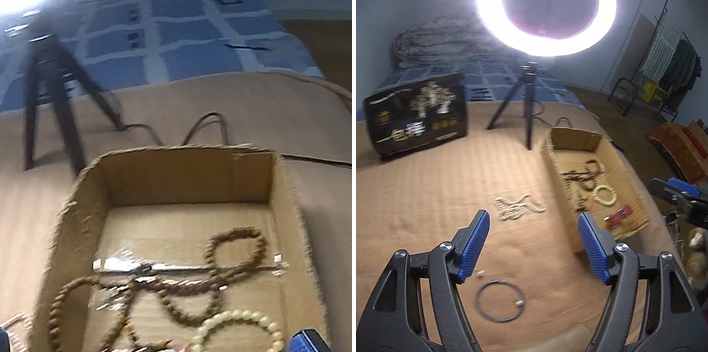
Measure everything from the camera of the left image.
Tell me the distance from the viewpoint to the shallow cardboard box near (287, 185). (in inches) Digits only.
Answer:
11.7
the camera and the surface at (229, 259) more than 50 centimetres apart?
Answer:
Nope
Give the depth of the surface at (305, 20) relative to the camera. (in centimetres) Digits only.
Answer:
158.3
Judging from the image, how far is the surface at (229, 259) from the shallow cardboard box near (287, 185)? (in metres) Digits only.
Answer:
0.077
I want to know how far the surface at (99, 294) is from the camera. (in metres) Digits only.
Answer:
0.302
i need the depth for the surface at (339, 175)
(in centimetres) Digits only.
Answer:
39.0
